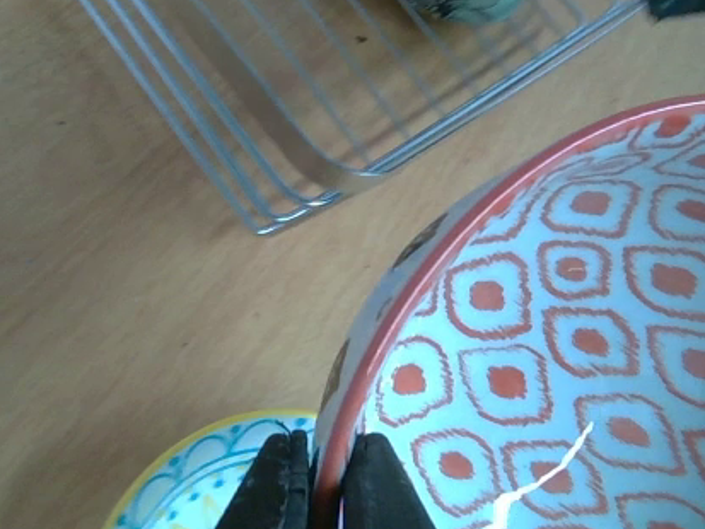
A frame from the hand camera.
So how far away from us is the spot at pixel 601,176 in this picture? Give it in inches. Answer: 4.6 in
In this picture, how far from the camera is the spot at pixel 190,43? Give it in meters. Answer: 0.324 m
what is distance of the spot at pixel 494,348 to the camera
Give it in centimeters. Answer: 12.6 cm
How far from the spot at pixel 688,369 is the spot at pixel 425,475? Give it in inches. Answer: 2.2 in
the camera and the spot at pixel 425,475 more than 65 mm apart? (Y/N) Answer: Y
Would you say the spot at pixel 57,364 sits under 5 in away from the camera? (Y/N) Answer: N
